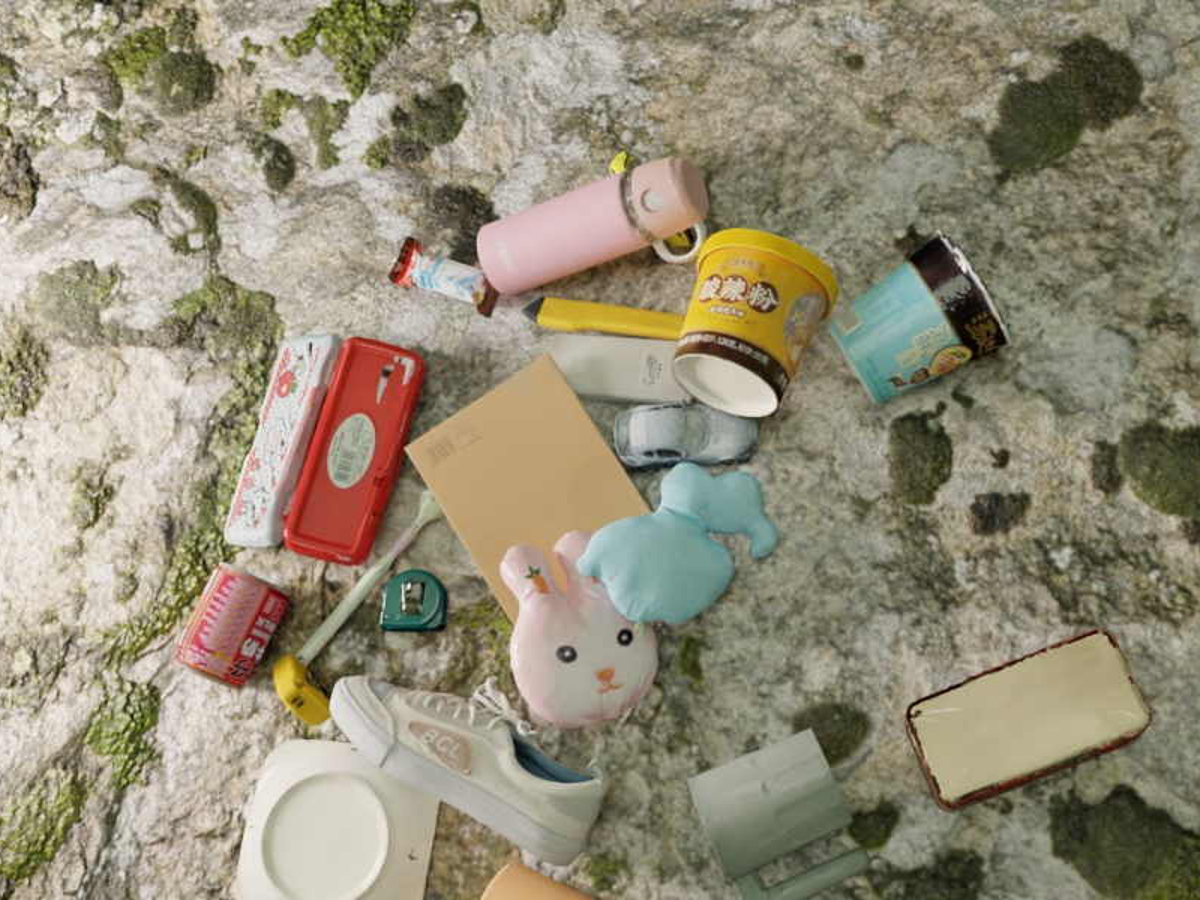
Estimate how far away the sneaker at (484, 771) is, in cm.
108.6
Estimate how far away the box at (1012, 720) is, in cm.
102.8
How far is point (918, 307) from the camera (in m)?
1.060
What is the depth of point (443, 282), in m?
1.223
